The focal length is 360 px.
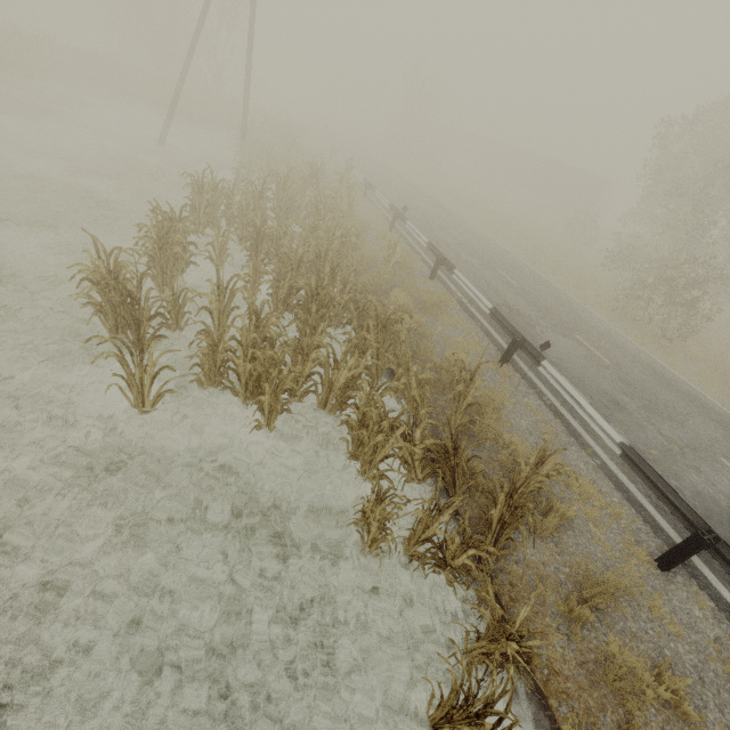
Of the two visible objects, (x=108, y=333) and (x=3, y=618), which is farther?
(x=108, y=333)

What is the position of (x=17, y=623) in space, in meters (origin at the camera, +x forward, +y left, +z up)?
(3.56, 3.39, -2.52)

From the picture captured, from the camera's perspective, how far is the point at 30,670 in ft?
11.0

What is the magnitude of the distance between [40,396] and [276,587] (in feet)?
15.0

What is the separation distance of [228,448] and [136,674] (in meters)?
2.80

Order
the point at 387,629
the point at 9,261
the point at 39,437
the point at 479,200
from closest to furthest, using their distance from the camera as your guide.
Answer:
the point at 387,629
the point at 39,437
the point at 9,261
the point at 479,200

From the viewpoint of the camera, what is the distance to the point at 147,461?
17.1 feet

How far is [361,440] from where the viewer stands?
18.3 ft

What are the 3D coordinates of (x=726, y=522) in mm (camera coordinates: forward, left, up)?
(6715, -6641, -2906)

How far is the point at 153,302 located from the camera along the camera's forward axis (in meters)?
6.09

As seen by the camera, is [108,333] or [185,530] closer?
[185,530]

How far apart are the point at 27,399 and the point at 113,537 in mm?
2753

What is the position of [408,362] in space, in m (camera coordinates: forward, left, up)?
(6.22, -0.75, 0.05)

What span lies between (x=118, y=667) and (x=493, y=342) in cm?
981

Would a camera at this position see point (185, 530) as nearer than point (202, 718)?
No

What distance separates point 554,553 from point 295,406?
481cm

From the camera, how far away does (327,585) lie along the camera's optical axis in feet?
15.2

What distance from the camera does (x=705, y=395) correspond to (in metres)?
11.8

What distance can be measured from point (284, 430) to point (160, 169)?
1498 cm

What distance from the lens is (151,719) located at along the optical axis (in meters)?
3.33

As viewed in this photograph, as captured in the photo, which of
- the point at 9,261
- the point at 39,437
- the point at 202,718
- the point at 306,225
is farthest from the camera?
the point at 306,225
